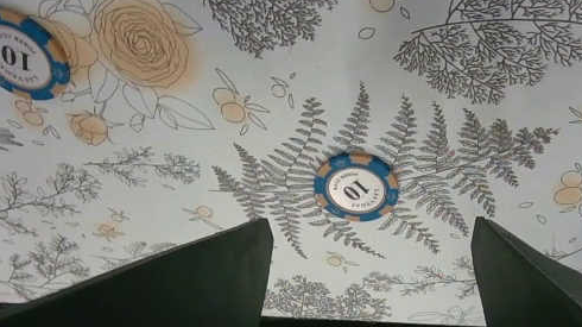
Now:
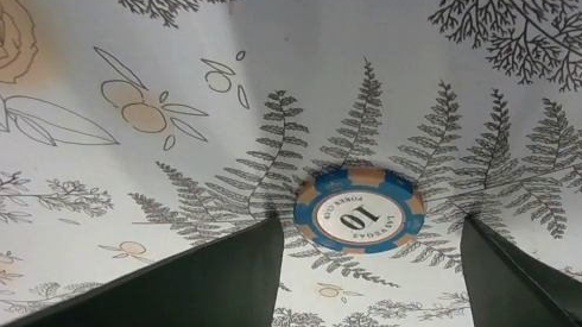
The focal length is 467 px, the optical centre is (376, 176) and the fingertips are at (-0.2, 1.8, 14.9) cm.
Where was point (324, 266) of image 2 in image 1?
[332, 235]
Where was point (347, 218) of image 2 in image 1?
[348, 189]
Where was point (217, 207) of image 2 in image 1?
[266, 179]
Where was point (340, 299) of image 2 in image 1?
[342, 268]
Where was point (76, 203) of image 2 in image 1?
[177, 173]
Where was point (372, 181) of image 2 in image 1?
[364, 160]
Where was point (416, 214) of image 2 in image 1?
[392, 188]
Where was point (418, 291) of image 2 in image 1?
[399, 264]
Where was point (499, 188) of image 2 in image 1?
[445, 172]
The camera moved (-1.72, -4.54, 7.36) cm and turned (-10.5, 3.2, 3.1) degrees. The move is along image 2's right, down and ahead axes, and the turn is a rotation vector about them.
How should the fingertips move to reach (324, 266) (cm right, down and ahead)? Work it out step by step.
Same point in image 1: (332, 235)
Lens distortion: small
Corrected for the turn = (332, 235) rotated by (10.5, -3.2, -3.1) degrees = (307, 152)
Shift in y = 152 − 266 = -114 px
Pixels from centre = 152 − 176 = -24 px
Depth = (focal length × move down − pixels from centre × move ahead) ÷ shift = (467 × (-4.54) − (-24) × 7.36) ÷ (-114) = (-2120.18 − (-176.64)) ÷ (-114) = -1943.54 ÷ (-114) = 17.0 cm
Right of the camera = (x − centre x) × depth ÷ focal length = (324 − 376) × 17.0 ÷ 467 = -1.9 cm
Down from the camera = (y − centre y) × depth ÷ focal length = (266 − 176) × 17.0 ÷ 467 = 3.3 cm
From the fingertips = (right, down, depth) − fingertips = (-1.9, 3.3, 17.0) − (-0.2, 1.8, 14.9) = (-1.7, 1.5, 2.1) cm
Is that point where the fingertips would close? no
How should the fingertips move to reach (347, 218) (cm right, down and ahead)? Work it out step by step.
Same point in image 1: (348, 189)
Lens distortion: small
Corrected for the turn = (348, 189) rotated by (10.5, -3.2, -3.1) degrees = (320, 105)
Shift in y = 105 − 218 = -113 px
Pixels from centre = 105 − 176 = -71 px
Depth = (focal length × move down − pixels from centre × move ahead) ÷ shift = (467 × (-4.54) − (-71) × 7.36) ÷ (-113) = (-2120.18 − (-522.56)) ÷ (-113) = -1597.62 ÷ (-113) = 14.1 cm
Right of the camera = (x − centre x) × depth ÷ focal length = (347 − 376) × 14.1 ÷ 467 = -0.9 cm
Down from the camera = (y − centre y) × depth ÷ focal length = (218 − 176) × 14.1 ÷ 467 = 1.3 cm
From the fingertips = (right, down, depth) − fingertips = (-0.9, 1.3, 14.1) − (-0.2, 1.8, 14.9) = (-0.7, -0.5, -0.8) cm
Is that point where the fingertips would close? yes
